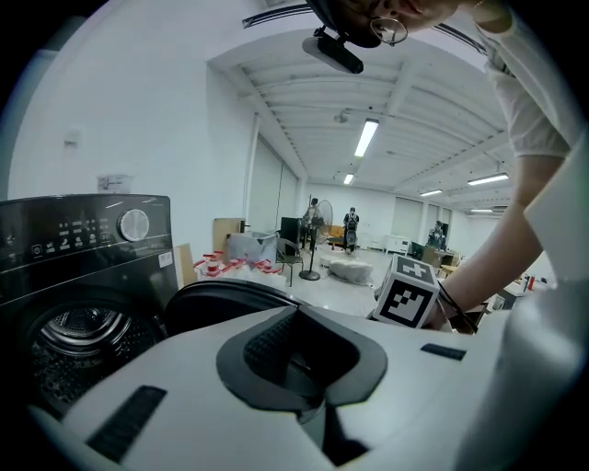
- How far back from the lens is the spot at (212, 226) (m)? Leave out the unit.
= 1.47
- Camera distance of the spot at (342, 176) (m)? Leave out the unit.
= 4.85
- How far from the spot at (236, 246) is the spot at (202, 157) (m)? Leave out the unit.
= 1.08
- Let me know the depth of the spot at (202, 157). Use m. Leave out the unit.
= 1.14
